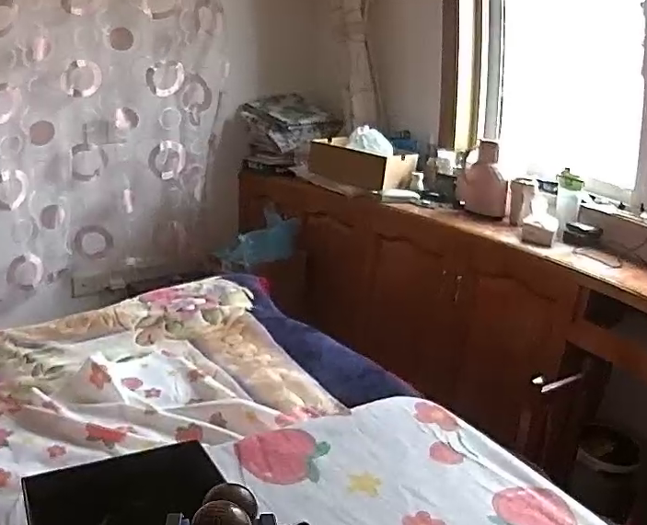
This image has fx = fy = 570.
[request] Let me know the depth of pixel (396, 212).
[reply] 1.77 meters
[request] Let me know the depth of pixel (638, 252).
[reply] 1.50 meters
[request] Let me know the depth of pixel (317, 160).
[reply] 2.05 meters
